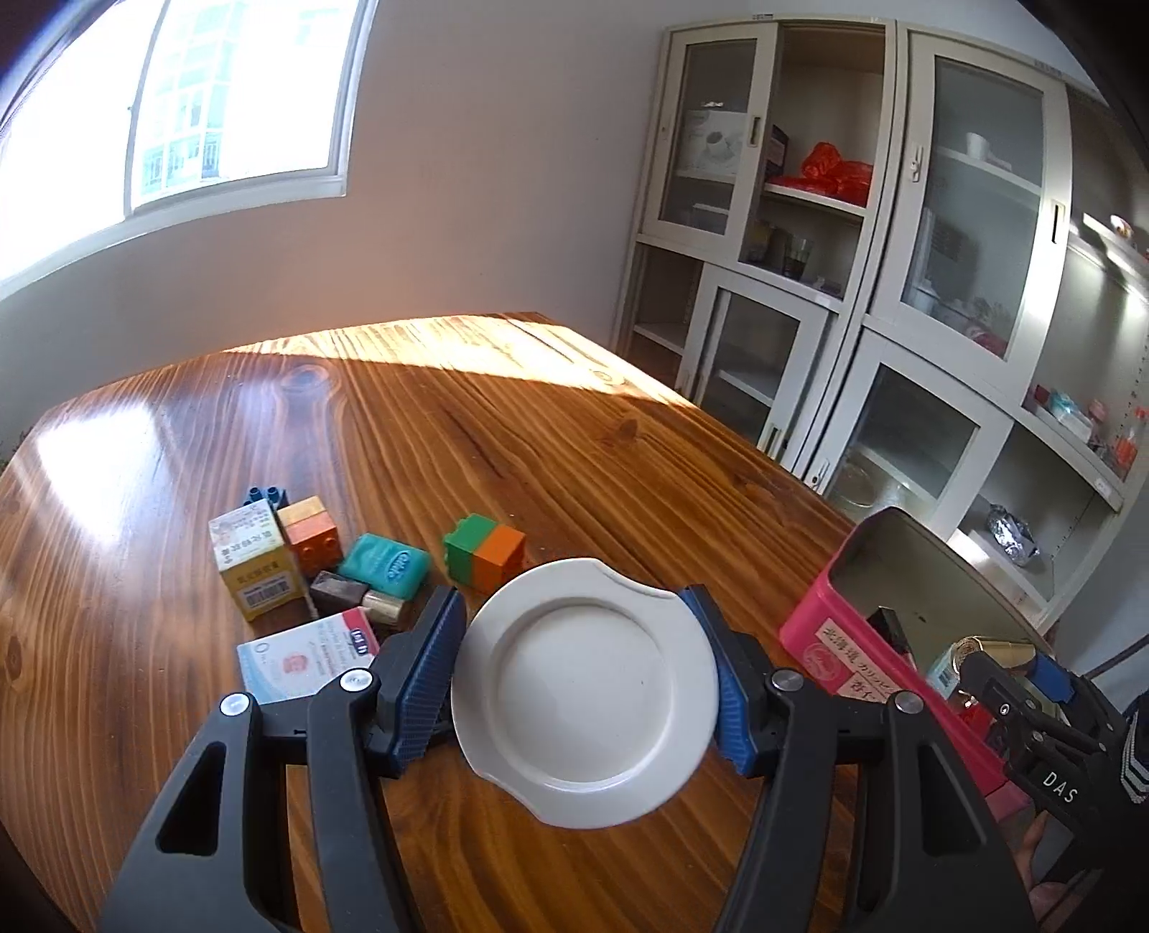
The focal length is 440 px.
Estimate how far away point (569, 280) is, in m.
1.36
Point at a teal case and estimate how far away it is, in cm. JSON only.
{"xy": [393, 568], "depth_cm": 24.3}
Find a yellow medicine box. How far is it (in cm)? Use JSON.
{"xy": [253, 555], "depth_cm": 19.4}
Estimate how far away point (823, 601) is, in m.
0.22
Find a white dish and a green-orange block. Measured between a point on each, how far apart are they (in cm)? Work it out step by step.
White dish: pixel (584, 685), depth ≈ 9.1 cm
Green-orange block: pixel (485, 552), depth ≈ 24.8 cm
Offset in the image plane ≈ 5.1 cm
Depth offset = 24.8 − 9.1 = 15.7 cm
Straight-line distance = √(offset in the image plane² + depth offset²) = √(5.1² + 15.7²) = 16.5 cm
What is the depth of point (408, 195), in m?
0.95
